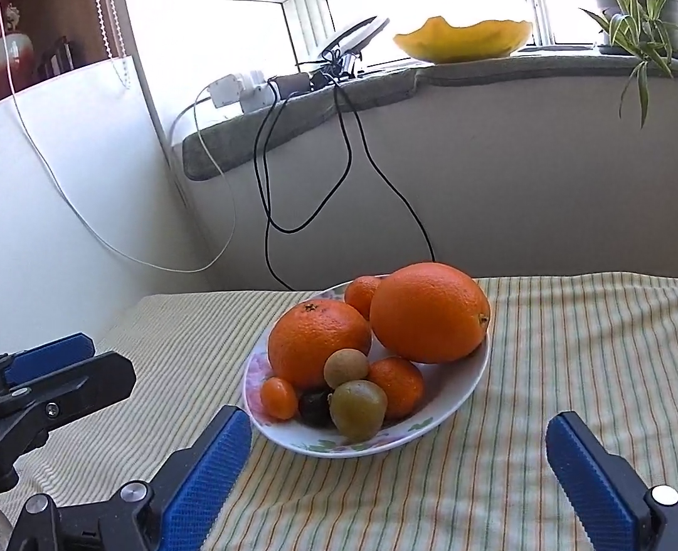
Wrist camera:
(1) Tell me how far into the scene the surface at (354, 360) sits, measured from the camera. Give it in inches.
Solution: Around 8.9 inches
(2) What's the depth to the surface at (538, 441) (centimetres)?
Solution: Around 18.7 centimetres
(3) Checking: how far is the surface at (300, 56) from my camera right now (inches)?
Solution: Around 44.3 inches
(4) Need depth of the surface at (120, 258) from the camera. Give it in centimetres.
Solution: Around 55.3 centimetres
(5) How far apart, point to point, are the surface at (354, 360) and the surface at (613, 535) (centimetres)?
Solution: Around 18.2 centimetres
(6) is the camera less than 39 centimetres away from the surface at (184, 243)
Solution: No
